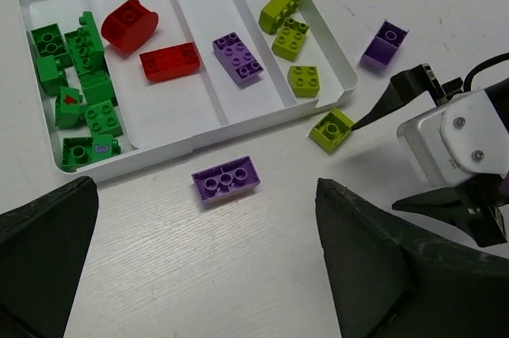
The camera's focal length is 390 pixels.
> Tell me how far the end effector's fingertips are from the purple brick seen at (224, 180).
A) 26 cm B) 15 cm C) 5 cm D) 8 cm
A
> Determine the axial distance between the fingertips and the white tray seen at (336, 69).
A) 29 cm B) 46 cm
A
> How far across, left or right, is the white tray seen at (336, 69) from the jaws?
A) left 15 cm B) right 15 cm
B
